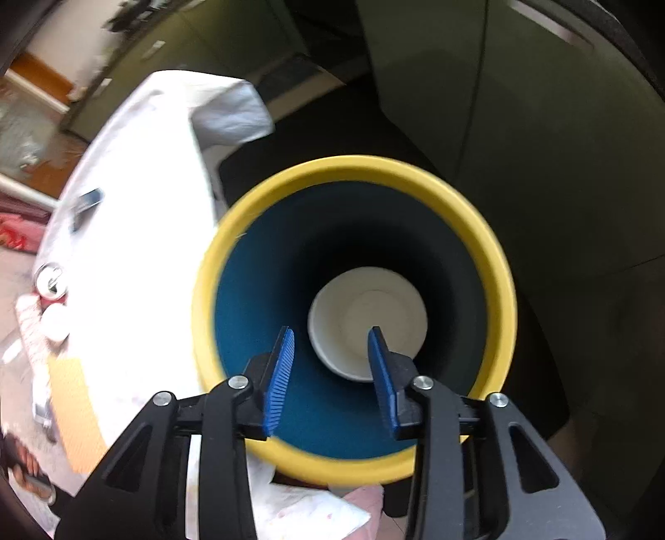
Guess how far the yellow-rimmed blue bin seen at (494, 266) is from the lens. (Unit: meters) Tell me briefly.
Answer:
Somewhere near 0.124 meters.
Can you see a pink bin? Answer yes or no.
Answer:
no
